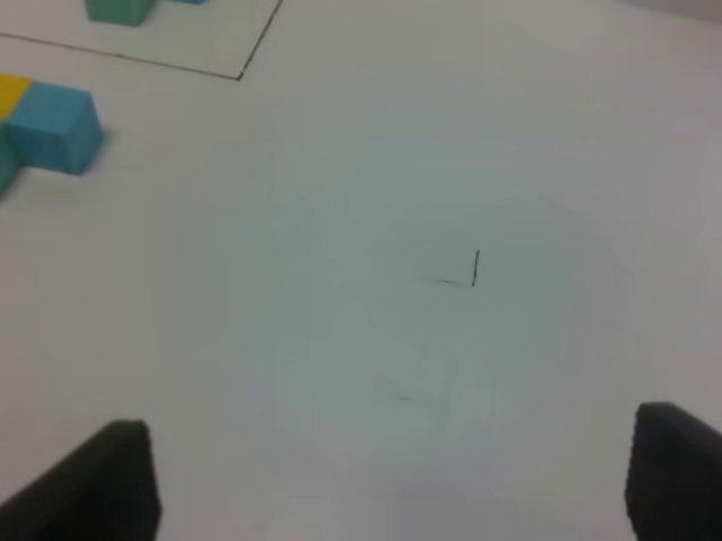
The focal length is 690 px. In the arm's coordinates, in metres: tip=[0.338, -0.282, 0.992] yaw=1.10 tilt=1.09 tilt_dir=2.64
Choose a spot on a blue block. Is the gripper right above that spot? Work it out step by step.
Blue block: at (55, 126)
Spot straight below the gripper: below the picture
Error right in the picture: about -0.175 m
Error up in the picture: about 0.296 m
Picture right, in the arm's axes = (cos(yaw), sin(yaw)) = (cos(1.10), sin(1.10)) = (0.454, 0.891)
Picture up, in the arm's axes = (-sin(yaw), cos(yaw)) = (-0.891, 0.454)
Move = error right * picture right + error up * picture up = -0.175 * (0.454, 0.891) + 0.296 * (-0.891, 0.454) = (-0.343, -0.022) m
New position = tip + move = (0.338, -0.282) + (-0.343, -0.022) = (-0.005, -0.304) m
Distance to move = sqrt((-0.343)^2 + (-0.022)^2) = 0.344 m
Lined up (within 0.02 m)? 0.344 >= 0.02, so no
